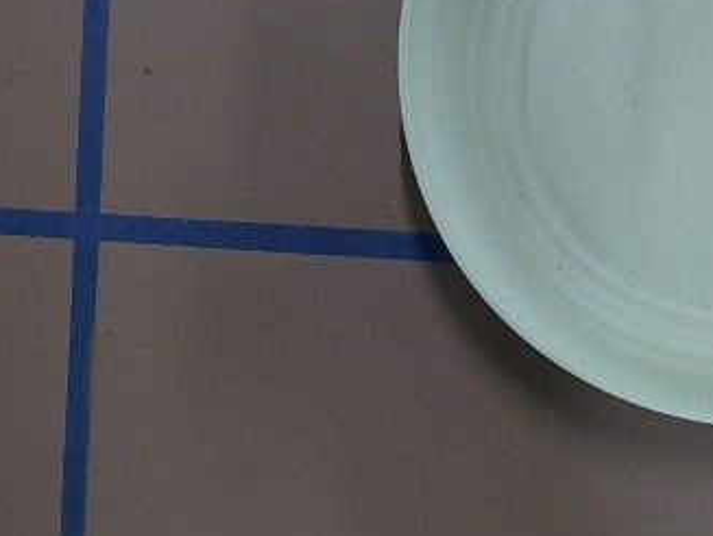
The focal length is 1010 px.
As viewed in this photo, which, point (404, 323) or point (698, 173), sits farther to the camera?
point (404, 323)

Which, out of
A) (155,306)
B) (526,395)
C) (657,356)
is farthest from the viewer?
(155,306)

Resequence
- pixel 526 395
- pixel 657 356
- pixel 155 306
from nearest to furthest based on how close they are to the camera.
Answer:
1. pixel 657 356
2. pixel 526 395
3. pixel 155 306

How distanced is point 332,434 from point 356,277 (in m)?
0.058

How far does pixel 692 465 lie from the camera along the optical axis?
0.340 meters

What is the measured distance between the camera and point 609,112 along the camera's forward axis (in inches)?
13.39

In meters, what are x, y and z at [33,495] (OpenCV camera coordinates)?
(-0.125, 0.088, 0.389)

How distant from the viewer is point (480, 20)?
33.9 centimetres

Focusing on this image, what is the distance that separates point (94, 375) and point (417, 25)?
176 mm

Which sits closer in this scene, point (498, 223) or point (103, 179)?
point (498, 223)

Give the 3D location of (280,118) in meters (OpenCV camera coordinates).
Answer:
(-0.027, -0.054, 0.368)

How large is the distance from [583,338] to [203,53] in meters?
0.171

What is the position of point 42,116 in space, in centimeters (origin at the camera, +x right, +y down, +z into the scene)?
(-11.7, -5.6, 38.6)

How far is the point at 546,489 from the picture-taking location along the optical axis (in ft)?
1.149

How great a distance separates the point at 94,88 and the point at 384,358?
0.147 metres

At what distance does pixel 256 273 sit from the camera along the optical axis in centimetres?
37.1

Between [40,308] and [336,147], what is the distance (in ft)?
0.425

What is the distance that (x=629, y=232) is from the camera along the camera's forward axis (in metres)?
0.339

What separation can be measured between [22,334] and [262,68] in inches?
5.37

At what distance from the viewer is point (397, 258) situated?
1.182 feet

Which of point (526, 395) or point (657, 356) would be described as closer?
point (657, 356)

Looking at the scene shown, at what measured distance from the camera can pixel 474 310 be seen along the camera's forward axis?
0.355 meters

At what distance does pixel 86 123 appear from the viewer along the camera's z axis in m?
0.383
